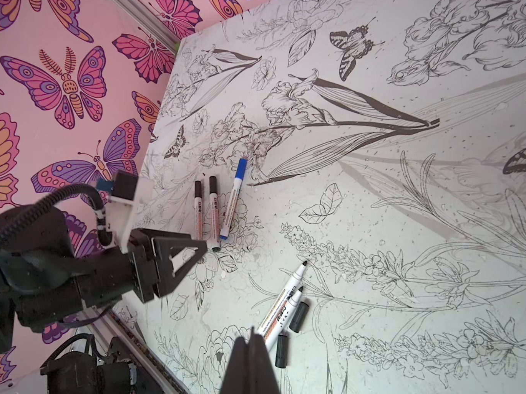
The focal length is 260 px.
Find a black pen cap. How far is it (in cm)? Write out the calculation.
Location: (298, 317)
Endpoints: (293, 330), (305, 302)
Span in the image = sqrt((305 - 293)^2 + (330 - 302)^2) = 30 px
Physical span ≈ 3.7 cm
Depth = focal length * physical span / span in the image = 260 * 3.7 / 30 = 32.1 cm
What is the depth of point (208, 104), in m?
0.59
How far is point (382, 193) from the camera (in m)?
0.31
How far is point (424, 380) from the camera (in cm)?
24.8
